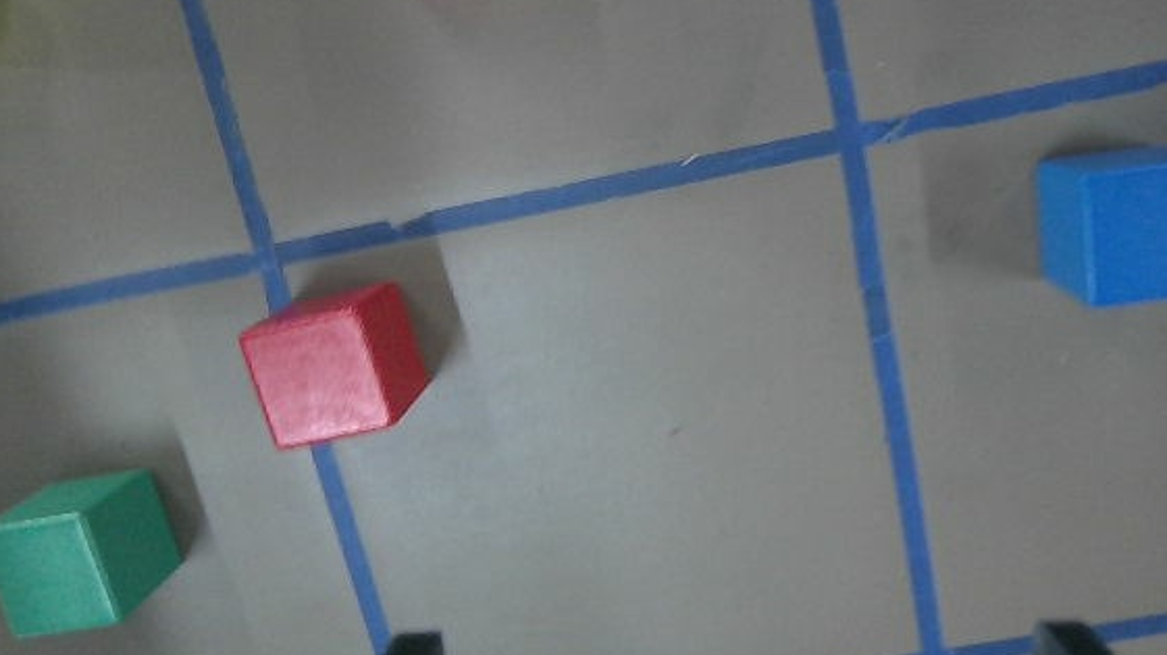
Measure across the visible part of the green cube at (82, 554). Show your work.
Real span ≈ 6.3 cm
Opposite edges: (68, 484), (97, 626)
Span in pixels = sqrt((97 - 68)^2 + (626 - 484)^2) = 145 px
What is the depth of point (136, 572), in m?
0.406
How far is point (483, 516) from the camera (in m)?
0.428
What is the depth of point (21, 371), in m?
0.421
